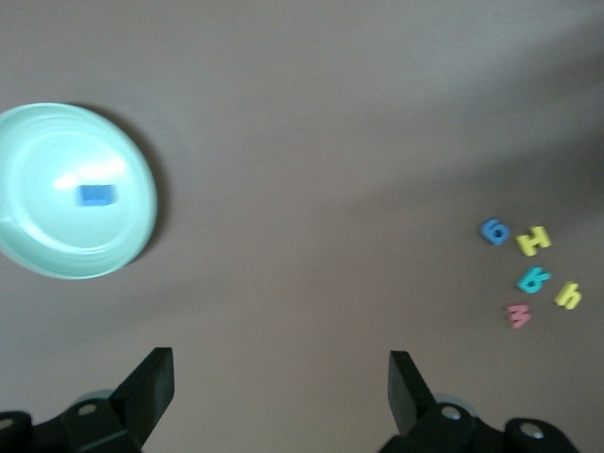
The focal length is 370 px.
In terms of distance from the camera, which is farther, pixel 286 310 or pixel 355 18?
pixel 286 310

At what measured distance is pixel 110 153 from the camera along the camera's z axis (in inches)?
16.43

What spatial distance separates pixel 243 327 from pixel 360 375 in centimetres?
17.9

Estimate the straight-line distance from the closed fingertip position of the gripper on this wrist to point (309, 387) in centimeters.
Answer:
38.7

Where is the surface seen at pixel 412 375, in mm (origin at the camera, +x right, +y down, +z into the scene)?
(38, 51, 127)

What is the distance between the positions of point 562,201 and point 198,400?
0.554 m

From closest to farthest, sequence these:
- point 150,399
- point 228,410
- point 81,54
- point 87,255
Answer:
point 150,399, point 81,54, point 87,255, point 228,410

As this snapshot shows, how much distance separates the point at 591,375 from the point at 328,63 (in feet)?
1.863

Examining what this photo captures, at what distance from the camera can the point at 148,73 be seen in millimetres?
401

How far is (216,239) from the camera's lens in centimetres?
45.3

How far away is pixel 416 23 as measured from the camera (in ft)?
1.304

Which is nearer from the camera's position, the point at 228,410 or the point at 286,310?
the point at 286,310

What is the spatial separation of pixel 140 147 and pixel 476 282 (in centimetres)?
45.3

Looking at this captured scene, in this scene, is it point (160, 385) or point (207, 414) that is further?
point (207, 414)

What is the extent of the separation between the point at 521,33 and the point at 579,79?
0.090 metres

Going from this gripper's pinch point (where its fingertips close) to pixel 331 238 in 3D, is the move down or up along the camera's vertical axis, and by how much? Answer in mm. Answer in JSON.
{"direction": "up", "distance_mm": 53}

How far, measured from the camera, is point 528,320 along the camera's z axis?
19.69 inches

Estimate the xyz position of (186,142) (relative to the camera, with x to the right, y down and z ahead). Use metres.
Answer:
(-0.137, -0.101, 0.421)

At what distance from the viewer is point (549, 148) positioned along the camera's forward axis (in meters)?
0.439

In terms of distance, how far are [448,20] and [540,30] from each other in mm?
105

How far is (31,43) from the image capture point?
390 mm

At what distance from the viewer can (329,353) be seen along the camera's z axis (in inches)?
19.79

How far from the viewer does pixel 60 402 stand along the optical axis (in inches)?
20.01

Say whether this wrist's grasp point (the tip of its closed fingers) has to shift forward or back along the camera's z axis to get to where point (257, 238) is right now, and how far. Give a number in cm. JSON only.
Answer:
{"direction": "forward", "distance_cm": 29.1}

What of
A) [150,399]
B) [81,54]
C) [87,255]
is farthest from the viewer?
[87,255]

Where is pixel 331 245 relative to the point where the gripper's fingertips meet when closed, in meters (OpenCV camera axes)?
(0.044, -0.043, 0.297)

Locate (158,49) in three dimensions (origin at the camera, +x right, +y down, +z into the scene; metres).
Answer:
(-0.160, -0.197, 0.395)
